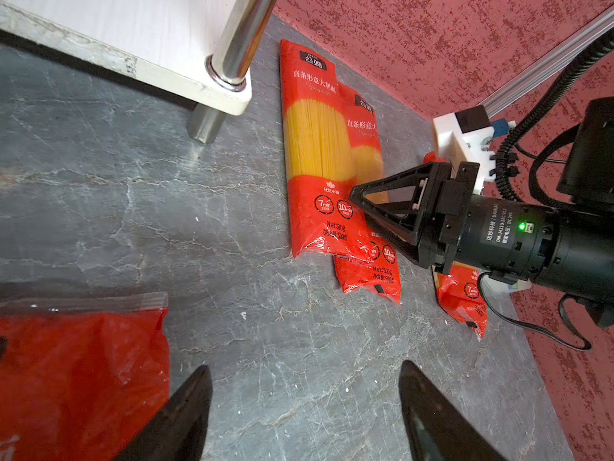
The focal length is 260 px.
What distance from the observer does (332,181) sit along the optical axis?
277 mm

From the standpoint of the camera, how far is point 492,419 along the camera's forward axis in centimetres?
33.8

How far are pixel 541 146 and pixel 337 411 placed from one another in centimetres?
67.9

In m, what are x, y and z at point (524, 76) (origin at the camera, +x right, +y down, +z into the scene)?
(0.491, -0.325, 0.587)

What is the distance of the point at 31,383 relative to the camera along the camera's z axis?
101mm

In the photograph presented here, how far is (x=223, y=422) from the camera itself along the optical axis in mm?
167

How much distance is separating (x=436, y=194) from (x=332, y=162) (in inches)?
4.62

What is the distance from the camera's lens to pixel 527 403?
16.02 inches

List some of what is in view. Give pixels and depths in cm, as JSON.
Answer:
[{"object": "red bag", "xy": [59, 367], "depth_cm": 10.9}]

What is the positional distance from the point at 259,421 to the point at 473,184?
0.222 m

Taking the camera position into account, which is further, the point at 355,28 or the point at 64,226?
the point at 355,28

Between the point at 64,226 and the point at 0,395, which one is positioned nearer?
the point at 0,395

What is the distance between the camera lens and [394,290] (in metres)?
0.286

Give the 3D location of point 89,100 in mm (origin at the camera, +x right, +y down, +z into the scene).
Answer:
(-162, -91, 192)

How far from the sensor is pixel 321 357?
226 millimetres

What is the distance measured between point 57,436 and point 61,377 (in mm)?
20

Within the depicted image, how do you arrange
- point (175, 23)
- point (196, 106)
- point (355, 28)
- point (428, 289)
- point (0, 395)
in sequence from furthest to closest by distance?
1. point (355, 28)
2. point (428, 289)
3. point (196, 106)
4. point (175, 23)
5. point (0, 395)

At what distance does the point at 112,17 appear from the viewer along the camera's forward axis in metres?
0.154
